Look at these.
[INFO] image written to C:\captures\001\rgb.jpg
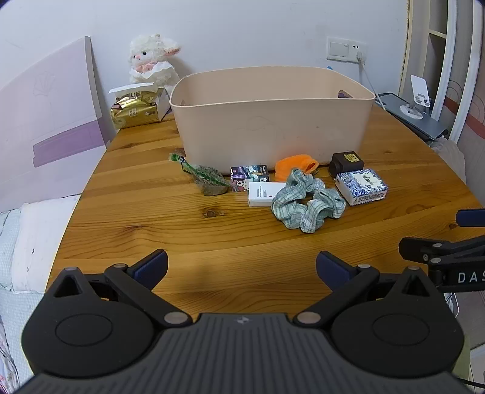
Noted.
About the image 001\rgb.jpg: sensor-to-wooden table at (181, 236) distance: 25 centimeters
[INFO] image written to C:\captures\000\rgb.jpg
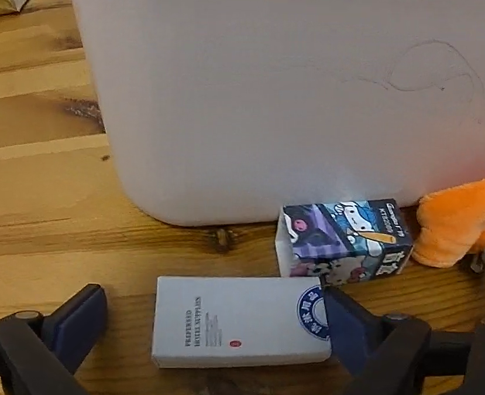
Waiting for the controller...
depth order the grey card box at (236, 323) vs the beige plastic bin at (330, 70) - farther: The grey card box
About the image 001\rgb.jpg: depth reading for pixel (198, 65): 62 centimeters
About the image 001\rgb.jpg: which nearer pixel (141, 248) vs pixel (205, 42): Pixel (141, 248)
